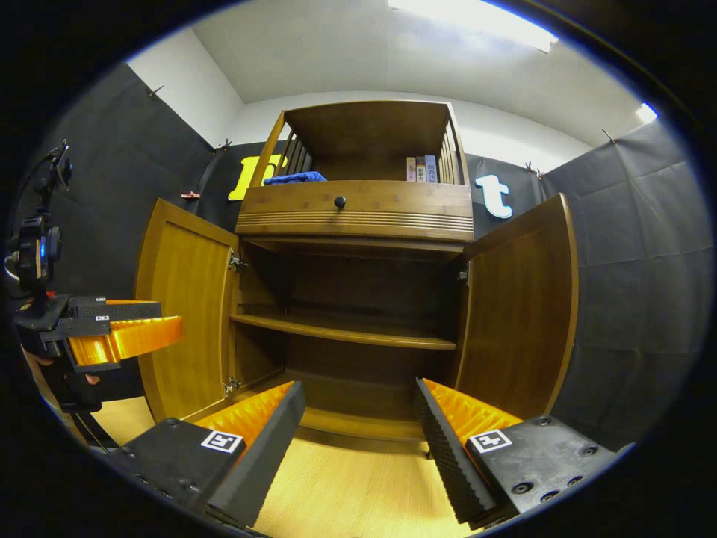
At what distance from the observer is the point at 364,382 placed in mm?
790

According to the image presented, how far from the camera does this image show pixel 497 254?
32.0 centimetres

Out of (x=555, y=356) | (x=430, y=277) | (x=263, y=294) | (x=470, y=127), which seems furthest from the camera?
(x=470, y=127)

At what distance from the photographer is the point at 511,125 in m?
1.370

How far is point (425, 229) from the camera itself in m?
0.463

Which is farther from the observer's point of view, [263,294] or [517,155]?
[517,155]

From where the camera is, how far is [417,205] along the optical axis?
478 millimetres

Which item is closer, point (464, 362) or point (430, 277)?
point (464, 362)

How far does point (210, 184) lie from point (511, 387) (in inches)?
57.29

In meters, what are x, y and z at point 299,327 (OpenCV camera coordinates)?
(-0.132, 0.147, 0.504)

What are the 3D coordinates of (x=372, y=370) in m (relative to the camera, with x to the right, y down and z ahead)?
(0.050, 0.418, 0.799)

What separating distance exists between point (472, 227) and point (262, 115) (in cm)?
218.5

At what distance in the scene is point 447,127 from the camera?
64.7 centimetres

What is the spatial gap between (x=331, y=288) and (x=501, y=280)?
2.112 ft

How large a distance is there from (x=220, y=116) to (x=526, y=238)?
2.384 meters

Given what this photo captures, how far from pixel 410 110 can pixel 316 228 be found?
1.925 ft

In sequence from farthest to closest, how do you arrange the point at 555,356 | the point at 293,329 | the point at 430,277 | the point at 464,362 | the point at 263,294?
the point at 430,277, the point at 263,294, the point at 293,329, the point at 464,362, the point at 555,356

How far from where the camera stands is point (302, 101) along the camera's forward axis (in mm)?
1625

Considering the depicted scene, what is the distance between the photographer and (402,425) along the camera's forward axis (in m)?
0.512

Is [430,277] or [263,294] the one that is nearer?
[263,294]

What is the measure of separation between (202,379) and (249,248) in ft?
1.311

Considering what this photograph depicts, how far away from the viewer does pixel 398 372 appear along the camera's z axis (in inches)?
31.02

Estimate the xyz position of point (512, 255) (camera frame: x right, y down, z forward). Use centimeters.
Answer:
(20.7, -2.2, 27.3)
